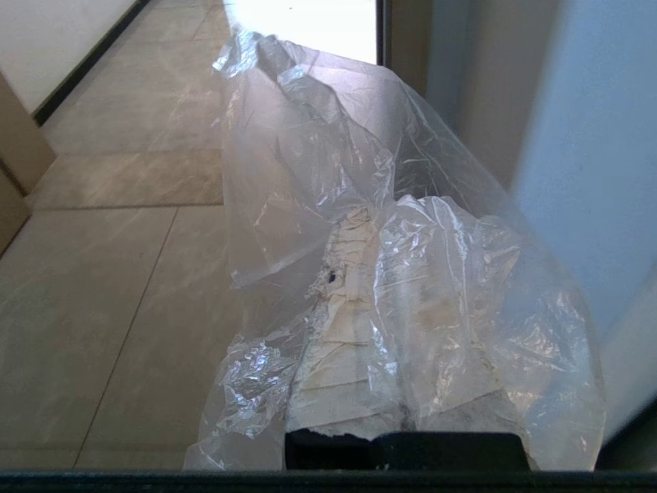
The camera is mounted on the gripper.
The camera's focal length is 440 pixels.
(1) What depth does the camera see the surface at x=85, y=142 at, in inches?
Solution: 56.9 in
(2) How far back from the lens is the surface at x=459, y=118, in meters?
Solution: 0.867 m
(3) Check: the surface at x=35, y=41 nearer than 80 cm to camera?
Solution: No
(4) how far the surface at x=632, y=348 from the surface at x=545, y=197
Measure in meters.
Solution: 0.180 m
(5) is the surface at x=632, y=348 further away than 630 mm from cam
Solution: No
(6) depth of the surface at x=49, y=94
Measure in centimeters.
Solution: 160.0 cm
